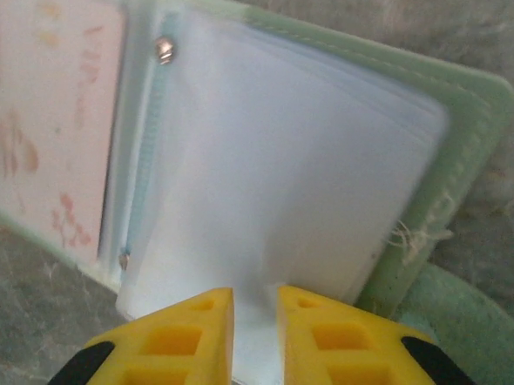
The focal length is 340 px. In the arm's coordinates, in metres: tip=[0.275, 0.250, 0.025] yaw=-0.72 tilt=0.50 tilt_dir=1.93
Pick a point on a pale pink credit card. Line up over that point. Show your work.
Pale pink credit card: pixel (52, 38)
Where the gripper would land: (259, 294)
Error right in the image: about -0.072 m
Error up in the image: about 0.073 m
Image right, in the arm's axes = (cos(yaw), sin(yaw)) = (cos(-0.72), sin(-0.72)) = (0.752, -0.659)
Image up, in the arm's axes = (-sin(yaw), cos(yaw)) = (0.659, 0.752)
Move = error right * image right + error up * image up = -0.072 * (0.752, -0.659) + 0.073 * (0.659, 0.752) = (-0.006, 0.102) m
Target = tip + move = (0.275, 0.250) + (-0.006, 0.102) = (0.269, 0.352) m
Distance to move = sqrt((-0.006)^2 + 0.102^2) = 0.102 m
Already lined up (within 0.02 m)? 0.102 >= 0.02, so no
